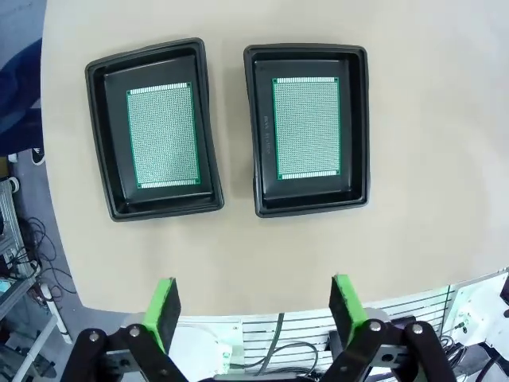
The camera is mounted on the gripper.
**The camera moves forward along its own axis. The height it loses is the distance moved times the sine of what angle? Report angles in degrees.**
73

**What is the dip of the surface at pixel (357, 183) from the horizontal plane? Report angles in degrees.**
79

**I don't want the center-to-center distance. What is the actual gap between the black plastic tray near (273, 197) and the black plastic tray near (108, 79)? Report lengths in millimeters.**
35

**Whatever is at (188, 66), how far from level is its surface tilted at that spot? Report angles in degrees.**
4

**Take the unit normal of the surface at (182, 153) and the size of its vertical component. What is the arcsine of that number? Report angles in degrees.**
89

